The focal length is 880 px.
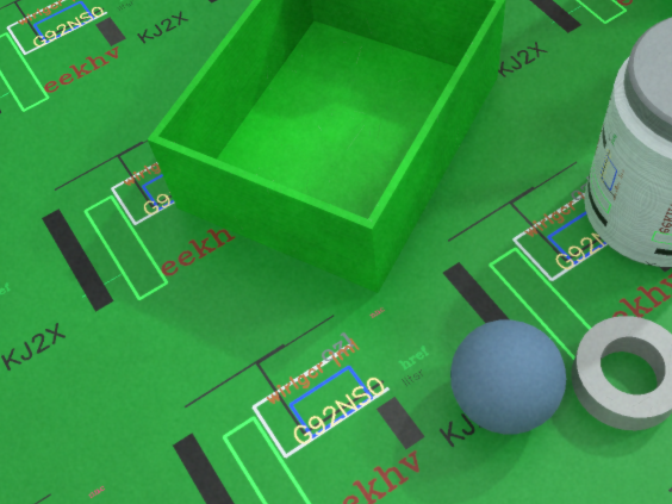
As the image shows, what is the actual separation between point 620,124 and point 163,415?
281mm

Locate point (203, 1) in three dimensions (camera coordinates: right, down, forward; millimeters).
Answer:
(-97, -182, 638)

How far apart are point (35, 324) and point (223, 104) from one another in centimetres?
17.3

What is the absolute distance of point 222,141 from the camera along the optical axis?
559mm

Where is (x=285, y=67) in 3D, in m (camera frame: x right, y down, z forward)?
(-0.034, -0.125, 0.595)

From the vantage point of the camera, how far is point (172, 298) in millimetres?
515

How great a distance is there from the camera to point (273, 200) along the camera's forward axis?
474 mm

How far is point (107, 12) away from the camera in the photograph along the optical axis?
641mm

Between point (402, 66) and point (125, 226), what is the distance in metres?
0.210

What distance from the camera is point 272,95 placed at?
1.914 feet

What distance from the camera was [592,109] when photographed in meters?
0.559

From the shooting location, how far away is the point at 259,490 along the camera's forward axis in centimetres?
45.4

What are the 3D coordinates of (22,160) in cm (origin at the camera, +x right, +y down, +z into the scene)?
(-20.7, -6.0, 57.8)

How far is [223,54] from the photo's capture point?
1.703 feet

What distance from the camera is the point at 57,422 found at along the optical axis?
48.2 centimetres
